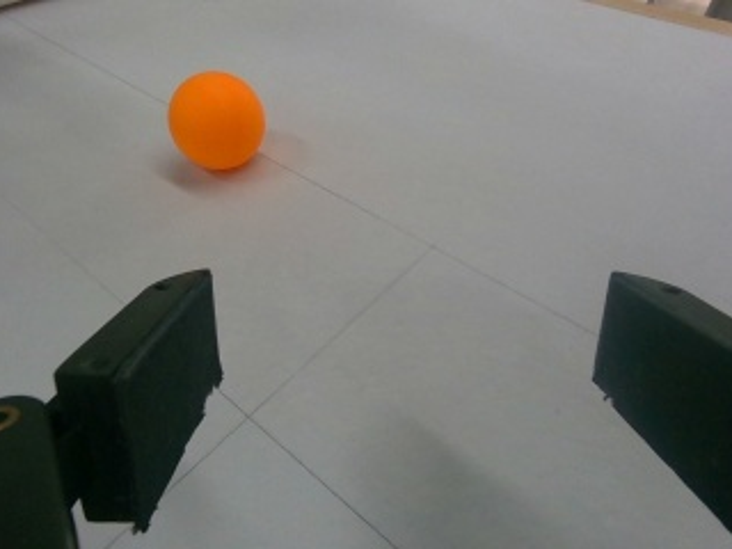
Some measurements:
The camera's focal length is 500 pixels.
How far is the point at column 255, row 193 from where the picture was taken, in millimetres? -> 212
Work out which of the point at column 602, row 156 and the point at column 428, row 369 is closer to the camera. -> point at column 428, row 369
distance camera the point at column 703, row 330
In millimetres, please. -> 70
What distance is the point at column 351, row 115 from the camera at, in millimetres? -> 257
